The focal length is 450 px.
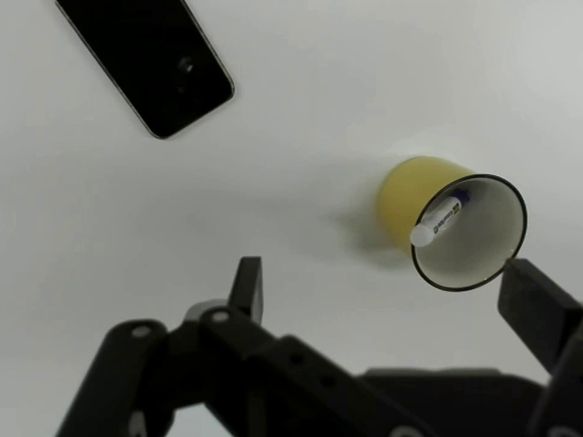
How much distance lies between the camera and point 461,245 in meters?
0.384

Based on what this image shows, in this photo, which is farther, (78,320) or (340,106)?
(78,320)

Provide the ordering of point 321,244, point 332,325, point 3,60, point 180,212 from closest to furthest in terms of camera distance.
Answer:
1. point 3,60
2. point 180,212
3. point 321,244
4. point 332,325

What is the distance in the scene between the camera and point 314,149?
0.375m

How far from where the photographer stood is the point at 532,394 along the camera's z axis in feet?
0.291

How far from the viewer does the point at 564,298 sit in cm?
12.6

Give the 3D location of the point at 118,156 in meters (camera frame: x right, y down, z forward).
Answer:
(-0.134, -0.048, 0.348)

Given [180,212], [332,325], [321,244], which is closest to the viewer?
[180,212]

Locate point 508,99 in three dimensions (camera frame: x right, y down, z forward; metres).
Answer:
(0.193, -0.106, 0.392)

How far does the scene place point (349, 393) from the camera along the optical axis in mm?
80

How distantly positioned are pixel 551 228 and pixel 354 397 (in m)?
0.454

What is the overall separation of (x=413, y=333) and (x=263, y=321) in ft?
0.538

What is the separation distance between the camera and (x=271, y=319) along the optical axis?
0.429m

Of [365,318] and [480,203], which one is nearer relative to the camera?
[480,203]

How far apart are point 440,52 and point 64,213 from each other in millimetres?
330

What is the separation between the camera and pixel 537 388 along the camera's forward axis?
91mm

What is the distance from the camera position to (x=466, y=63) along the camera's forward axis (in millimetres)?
373

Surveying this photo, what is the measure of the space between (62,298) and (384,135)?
1.008 feet

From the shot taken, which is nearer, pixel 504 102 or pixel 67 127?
pixel 67 127

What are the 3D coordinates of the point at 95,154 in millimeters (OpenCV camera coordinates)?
(-150, -49, 344)

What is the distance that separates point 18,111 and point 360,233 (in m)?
0.289

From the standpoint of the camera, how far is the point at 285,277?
414 mm

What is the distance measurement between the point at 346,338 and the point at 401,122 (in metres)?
0.222
